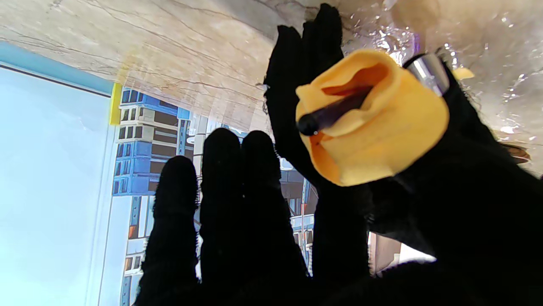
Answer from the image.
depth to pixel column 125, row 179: 14.5 inches
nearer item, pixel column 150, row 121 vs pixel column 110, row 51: Pixel column 110, row 51
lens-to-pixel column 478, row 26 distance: 5.0 inches
